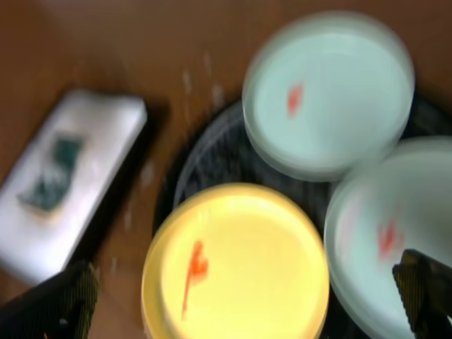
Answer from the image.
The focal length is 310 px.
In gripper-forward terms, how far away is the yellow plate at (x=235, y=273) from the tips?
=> 175 mm
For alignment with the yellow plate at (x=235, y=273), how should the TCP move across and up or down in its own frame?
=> 4 mm to the left / 163 mm down
